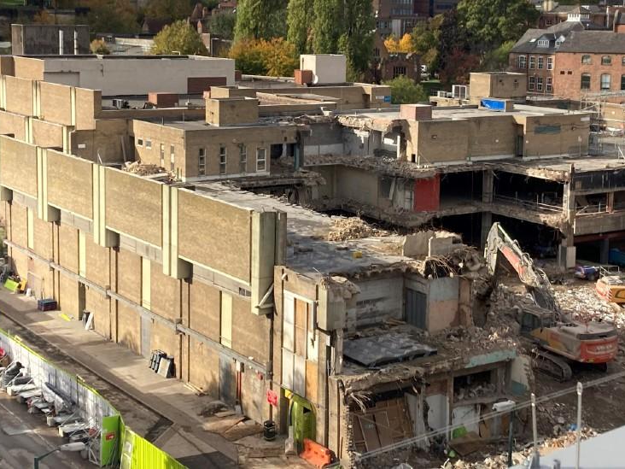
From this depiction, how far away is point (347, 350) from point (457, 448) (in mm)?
4864

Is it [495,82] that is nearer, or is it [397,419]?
[397,419]

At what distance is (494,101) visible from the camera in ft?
247

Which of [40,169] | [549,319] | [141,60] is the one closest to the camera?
[549,319]

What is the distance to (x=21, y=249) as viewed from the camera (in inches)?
2435

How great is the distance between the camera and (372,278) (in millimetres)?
40803

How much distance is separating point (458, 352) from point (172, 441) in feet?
33.6

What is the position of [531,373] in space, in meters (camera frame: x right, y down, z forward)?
(7.77, 4.94, 40.63)

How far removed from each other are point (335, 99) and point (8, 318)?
92.4 ft

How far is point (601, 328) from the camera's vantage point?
1782 inches

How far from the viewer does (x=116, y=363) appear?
159 feet

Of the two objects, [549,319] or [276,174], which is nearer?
[549,319]

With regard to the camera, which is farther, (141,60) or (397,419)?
(141,60)

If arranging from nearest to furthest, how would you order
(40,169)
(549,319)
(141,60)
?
1. (549,319)
2. (40,169)
3. (141,60)

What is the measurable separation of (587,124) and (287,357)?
1490 inches

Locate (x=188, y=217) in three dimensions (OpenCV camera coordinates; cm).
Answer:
(-471, -65, 4382)

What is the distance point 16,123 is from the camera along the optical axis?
230ft

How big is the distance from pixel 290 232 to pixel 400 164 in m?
20.1

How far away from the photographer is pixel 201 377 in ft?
147

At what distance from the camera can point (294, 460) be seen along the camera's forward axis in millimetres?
37745

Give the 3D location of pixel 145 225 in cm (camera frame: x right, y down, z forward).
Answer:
(-686, -35, 4747)

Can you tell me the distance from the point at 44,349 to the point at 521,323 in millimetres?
20462

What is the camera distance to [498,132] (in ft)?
222
